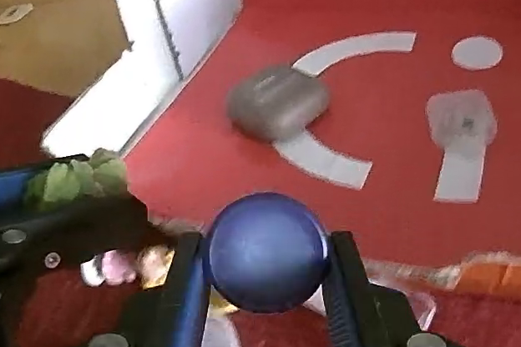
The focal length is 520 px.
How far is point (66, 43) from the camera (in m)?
0.448
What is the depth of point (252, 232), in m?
0.109
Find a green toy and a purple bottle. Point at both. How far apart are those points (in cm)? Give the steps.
Green toy: at (75, 181), depth ~ 16.4 cm
Purple bottle: at (267, 252), depth ~ 10.7 cm
Gap across the image ~ 6.4 cm
Depth gap = 16.4 - 10.7 = 5.7 cm
Total distance = sqrt(gap across the image**2 + depth gap**2) = sqrt(6.4**2 + 5.7**2) = 8.6 cm
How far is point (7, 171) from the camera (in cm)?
16.6
